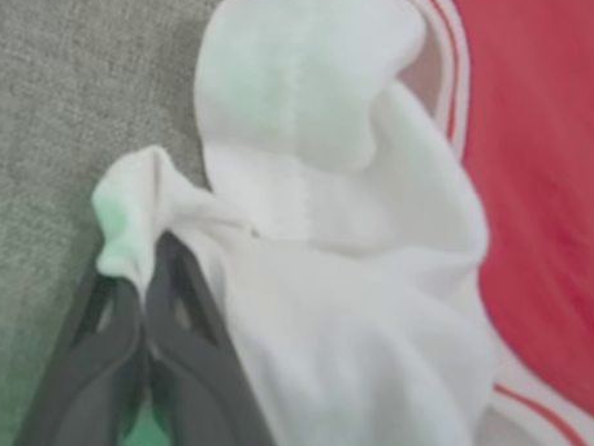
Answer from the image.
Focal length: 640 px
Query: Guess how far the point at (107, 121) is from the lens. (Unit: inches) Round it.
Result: It's 4 inches away.
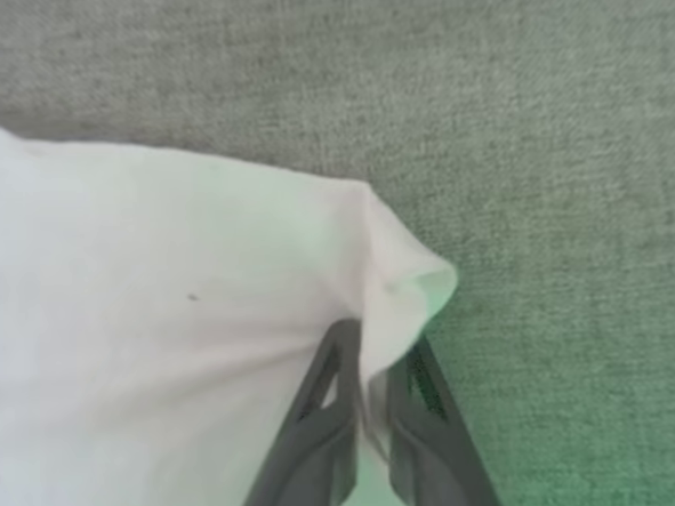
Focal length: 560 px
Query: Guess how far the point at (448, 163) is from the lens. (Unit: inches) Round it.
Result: It's 4 inches away.
